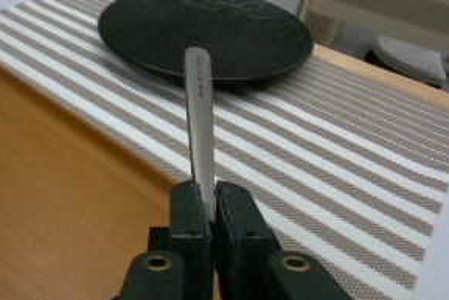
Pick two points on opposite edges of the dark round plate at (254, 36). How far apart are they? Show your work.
Actual span ≈ 19.2 cm
Opposite edges: (104, 42), (313, 42)
Span in the image = 313 - 104 = 209 px
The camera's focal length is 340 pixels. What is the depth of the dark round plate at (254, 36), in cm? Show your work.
Depth = focal length * actual span / span in the image = 340 * 19.2 / 209 = 31.2 cm
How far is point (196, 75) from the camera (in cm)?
12.9
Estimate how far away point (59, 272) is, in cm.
16.4
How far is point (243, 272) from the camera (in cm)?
6.8
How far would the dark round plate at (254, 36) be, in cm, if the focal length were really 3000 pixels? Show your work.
Depth = focal length * actual span / span in the image = 3000 * 19.2 / 209 = 275.6 cm
